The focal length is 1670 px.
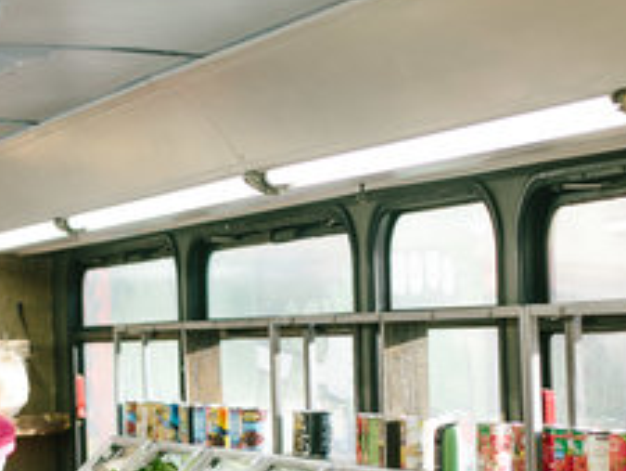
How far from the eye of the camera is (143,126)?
5.87m

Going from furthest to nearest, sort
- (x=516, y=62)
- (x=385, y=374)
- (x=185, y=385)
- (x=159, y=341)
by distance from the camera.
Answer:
(x=159, y=341) > (x=185, y=385) > (x=385, y=374) > (x=516, y=62)

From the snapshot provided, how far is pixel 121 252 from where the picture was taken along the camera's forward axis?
8.56 m

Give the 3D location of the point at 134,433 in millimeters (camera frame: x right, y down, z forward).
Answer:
(-792, 881, 7404)

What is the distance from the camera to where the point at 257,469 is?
6.06m

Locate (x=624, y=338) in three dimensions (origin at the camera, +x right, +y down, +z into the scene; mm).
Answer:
(916, 309, 5076)

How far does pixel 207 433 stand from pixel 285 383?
0.54m

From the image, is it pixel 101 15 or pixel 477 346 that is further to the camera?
pixel 477 346

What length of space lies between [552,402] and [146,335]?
2.59 m

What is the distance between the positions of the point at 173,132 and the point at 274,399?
108 centimetres

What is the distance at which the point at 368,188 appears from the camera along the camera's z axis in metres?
5.98

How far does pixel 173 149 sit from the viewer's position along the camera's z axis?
19.0 feet

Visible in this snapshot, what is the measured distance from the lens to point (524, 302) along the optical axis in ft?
17.6

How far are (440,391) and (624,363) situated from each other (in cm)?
97

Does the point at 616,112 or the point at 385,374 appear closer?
the point at 616,112

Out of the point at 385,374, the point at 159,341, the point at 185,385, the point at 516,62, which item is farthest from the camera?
the point at 159,341

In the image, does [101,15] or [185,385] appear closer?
[101,15]

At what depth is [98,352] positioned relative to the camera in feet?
29.9

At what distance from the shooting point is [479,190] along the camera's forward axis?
218 inches

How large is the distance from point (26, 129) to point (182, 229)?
50.1 inches

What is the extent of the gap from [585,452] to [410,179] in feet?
5.01

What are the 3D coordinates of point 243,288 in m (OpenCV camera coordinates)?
(-0.31, 0.23, 7.37)

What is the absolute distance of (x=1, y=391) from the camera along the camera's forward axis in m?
4.91
